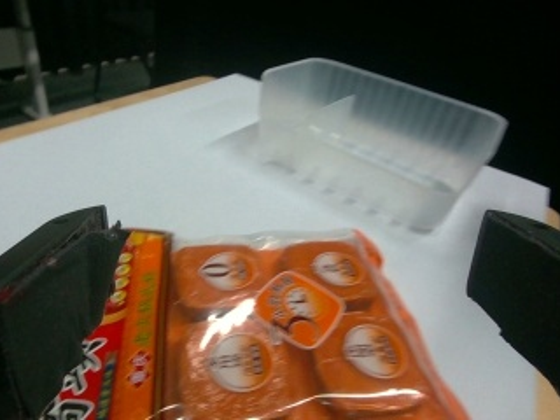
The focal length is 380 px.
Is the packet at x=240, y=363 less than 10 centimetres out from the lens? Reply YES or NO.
NO
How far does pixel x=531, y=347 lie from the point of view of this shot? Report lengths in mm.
Roughly 81 millimetres.
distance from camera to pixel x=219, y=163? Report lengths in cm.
Pixel x=219, y=163 sits about 41.9 centimetres away.
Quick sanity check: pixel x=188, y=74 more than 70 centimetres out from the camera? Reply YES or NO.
YES
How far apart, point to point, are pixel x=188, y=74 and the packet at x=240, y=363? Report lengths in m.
Approximately 1.525 metres.
